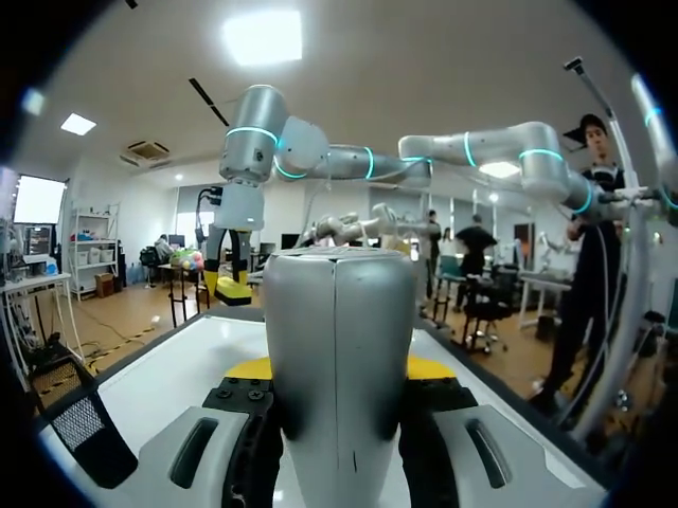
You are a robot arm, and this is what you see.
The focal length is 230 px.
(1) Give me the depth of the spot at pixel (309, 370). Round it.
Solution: 0.06 m
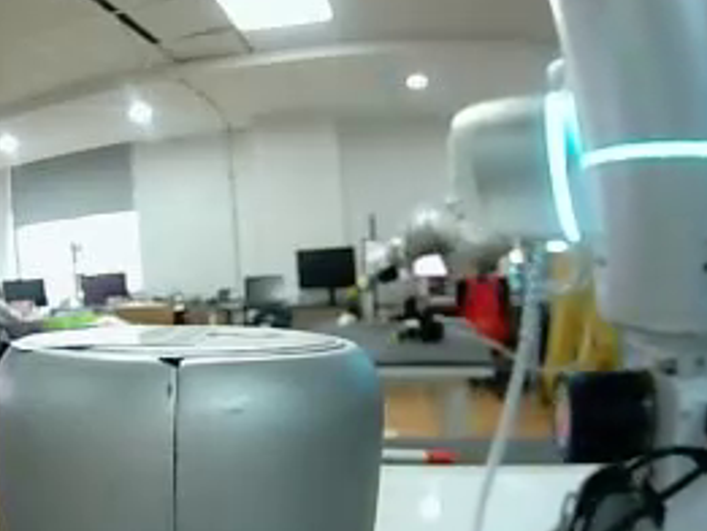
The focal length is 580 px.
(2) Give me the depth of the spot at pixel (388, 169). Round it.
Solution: 4.94 m
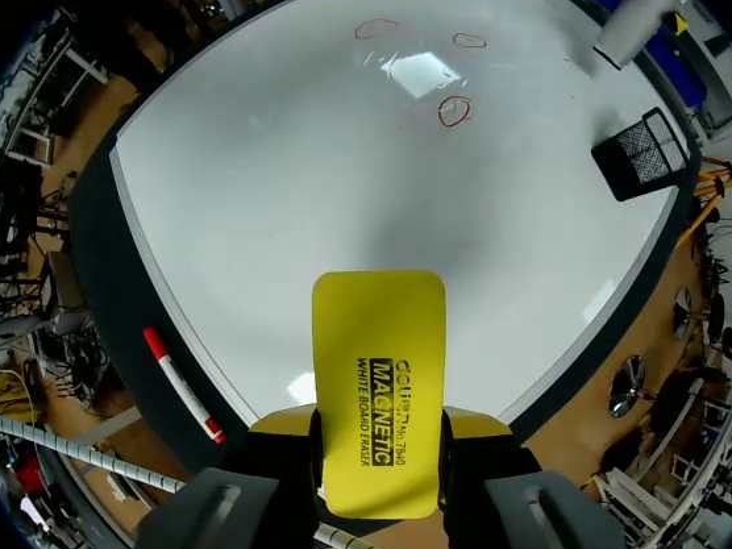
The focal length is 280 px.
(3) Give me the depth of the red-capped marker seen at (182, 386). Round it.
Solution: 0.22 m
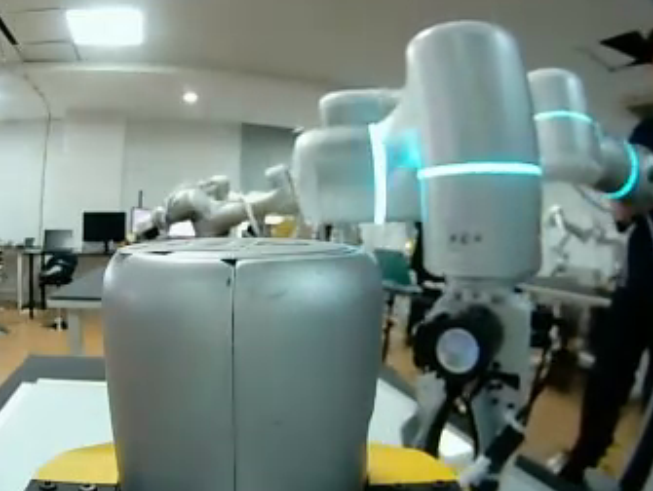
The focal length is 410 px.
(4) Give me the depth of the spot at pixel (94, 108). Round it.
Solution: 4.16 m
